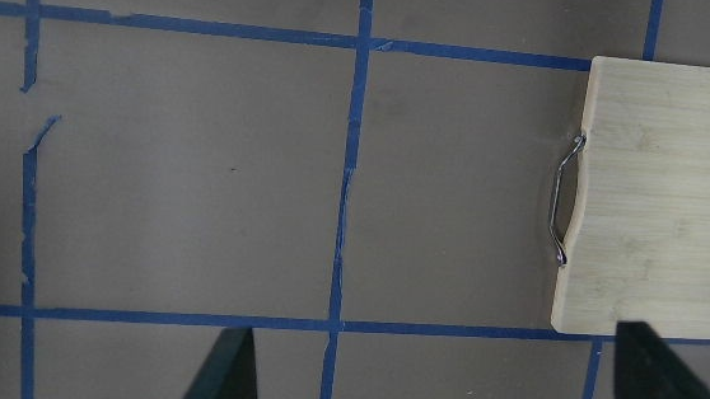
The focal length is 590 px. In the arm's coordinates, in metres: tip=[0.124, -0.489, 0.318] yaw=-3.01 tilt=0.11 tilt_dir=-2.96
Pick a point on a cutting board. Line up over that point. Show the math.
Cutting board: pixel (680, 235)
Going straight down, the gripper lands at: (359, 156)
Offset right in the picture ≈ 0.268 m
Offset up in the picture ≈ -0.079 m
Picture right, in the arm's axes = (cos(yaw), sin(yaw)) = (cos(-3.01), sin(-3.01)) = (-0.991, -0.131)
Picture up, in the arm's axes = (-sin(yaw), cos(yaw)) = (0.131, -0.991)
Move = offset right × picture right + offset up × picture up = 0.268 × (-0.991, -0.131) + (-0.079) × (0.131, -0.991) = (-0.276, 0.043) m
Goal = tip + move = (0.124, -0.489) + (-0.276, 0.043) = (-0.152, -0.446) m
Distance to move = √((-0.276)² + 0.043²) = 0.279 m
Lined up to begin with (within 0.02 m)? 0.279 ≥ 0.02, so no
